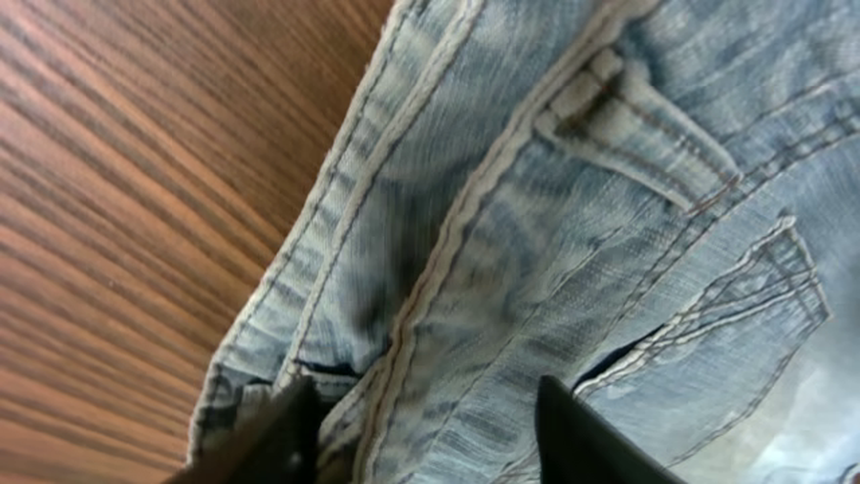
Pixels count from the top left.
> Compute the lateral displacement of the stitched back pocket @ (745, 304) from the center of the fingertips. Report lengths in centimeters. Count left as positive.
-11.8
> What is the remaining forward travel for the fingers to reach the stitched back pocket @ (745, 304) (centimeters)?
6.4
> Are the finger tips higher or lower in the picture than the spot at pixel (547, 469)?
higher
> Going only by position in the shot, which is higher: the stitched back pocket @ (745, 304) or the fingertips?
the stitched back pocket @ (745, 304)
